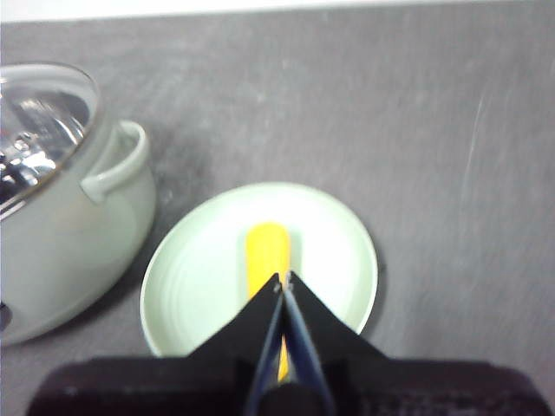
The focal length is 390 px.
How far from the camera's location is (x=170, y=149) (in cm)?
50.8

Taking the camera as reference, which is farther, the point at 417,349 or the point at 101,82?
the point at 101,82

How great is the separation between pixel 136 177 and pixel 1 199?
0.386ft

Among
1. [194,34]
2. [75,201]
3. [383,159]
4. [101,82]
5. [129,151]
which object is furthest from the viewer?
[194,34]

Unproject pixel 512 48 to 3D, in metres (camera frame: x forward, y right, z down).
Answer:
(0.542, 0.316, -0.219)

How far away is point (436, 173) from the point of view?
1.351ft

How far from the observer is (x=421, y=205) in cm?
38.7

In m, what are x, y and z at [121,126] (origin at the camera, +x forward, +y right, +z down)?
(0.338, -0.140, -0.069)

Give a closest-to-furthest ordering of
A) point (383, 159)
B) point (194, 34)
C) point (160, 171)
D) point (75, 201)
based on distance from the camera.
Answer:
1. point (75, 201)
2. point (383, 159)
3. point (160, 171)
4. point (194, 34)

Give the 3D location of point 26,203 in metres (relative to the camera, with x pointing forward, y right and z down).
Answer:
(0.263, -0.173, -0.002)

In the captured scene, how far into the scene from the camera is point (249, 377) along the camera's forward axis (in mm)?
70

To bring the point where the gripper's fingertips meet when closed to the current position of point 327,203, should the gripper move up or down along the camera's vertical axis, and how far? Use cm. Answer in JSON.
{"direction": "up", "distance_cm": 2.9}

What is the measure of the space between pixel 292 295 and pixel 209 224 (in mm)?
294

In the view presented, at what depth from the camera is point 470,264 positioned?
33.7cm

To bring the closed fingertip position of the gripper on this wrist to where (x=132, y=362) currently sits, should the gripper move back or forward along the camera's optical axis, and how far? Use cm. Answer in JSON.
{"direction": "back", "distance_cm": 7.7}

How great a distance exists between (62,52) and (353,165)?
2.144 ft

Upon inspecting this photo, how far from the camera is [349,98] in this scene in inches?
20.68

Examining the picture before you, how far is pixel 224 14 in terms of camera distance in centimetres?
76.8

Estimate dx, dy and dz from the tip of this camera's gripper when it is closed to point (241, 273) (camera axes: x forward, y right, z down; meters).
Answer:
(0.227, -0.040, 0.036)

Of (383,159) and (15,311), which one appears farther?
(383,159)

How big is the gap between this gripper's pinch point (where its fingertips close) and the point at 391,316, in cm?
21.3

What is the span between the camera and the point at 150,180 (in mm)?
388

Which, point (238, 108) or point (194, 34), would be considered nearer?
point (238, 108)

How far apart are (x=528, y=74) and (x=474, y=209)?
24.8 cm

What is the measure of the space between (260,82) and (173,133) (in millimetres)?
152

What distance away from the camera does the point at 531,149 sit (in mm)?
414

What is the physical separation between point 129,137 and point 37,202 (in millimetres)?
98
